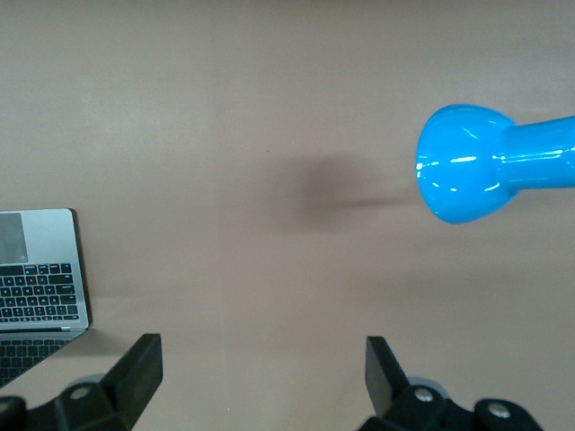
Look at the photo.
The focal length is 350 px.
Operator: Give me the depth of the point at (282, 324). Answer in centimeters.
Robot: It's 60cm away.
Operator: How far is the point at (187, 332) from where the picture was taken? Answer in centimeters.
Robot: Looks like 61cm.
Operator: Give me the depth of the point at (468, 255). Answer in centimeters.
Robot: 58cm.
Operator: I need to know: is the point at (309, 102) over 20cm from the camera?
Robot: Yes
